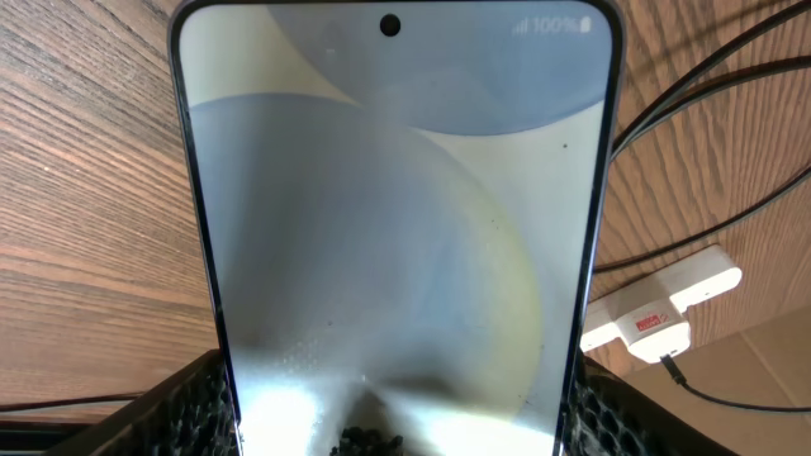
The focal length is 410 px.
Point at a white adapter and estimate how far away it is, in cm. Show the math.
Pixel: (635, 314)
Endpoints: (646, 278), (680, 351)
Size in the image = √((680 - 646)² + (351 - 278)²) = 81 px
Real size ≈ 6.5 cm
Depth = focal length × real size / size in the image = 410 × 6.5 / 81 = 32.9 cm
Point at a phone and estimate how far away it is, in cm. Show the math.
Pixel: (398, 122)
Endpoints: (199, 228), (597, 228)
Size in the image = 597 - 199 = 398 px
Real size ≈ 7.5 cm
Depth = focal length × real size / size in the image = 410 × 7.5 / 398 = 7.7 cm
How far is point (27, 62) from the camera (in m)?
0.120
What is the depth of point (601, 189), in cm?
7.3
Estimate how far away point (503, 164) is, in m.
0.072
